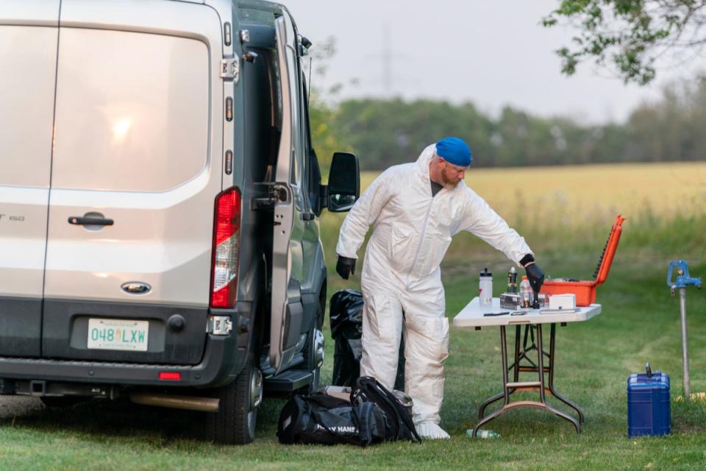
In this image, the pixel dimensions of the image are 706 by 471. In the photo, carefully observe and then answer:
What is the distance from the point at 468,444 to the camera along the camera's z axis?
1433cm

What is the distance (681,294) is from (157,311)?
5579mm

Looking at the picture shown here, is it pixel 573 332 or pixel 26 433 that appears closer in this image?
pixel 26 433

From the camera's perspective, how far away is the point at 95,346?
39.4 ft

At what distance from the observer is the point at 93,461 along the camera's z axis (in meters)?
11.2

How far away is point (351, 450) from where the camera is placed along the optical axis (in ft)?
44.2

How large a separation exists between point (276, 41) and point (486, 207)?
8.63ft

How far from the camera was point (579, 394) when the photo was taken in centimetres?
1939

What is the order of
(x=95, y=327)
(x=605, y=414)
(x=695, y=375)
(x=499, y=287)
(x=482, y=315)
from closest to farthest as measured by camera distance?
1. (x=95, y=327)
2. (x=482, y=315)
3. (x=605, y=414)
4. (x=695, y=375)
5. (x=499, y=287)

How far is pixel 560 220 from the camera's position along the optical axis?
180 feet

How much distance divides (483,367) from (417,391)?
705 centimetres

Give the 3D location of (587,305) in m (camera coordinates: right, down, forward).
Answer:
(1.50, 0.44, 15.38)

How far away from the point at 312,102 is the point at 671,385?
27501mm

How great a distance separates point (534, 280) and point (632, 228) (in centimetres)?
3716

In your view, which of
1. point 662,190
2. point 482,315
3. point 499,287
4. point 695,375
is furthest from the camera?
point 662,190

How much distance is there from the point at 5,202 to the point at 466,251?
40096mm

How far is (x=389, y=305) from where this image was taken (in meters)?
15.1

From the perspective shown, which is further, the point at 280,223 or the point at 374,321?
the point at 374,321

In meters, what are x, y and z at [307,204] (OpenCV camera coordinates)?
(-0.28, -0.19, 14.77)

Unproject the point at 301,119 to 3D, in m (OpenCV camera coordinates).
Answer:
(-0.31, -0.70, 14.48)

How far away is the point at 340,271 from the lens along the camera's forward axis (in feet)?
50.4

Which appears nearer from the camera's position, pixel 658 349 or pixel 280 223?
pixel 280 223

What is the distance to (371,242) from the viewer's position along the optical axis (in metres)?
15.5
